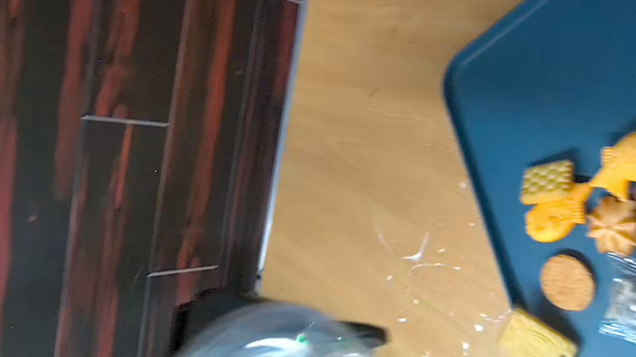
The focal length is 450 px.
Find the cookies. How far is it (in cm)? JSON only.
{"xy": [614, 226], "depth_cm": 33.9}
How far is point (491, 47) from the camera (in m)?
0.446
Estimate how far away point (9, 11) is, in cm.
54.3
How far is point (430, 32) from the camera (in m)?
0.510
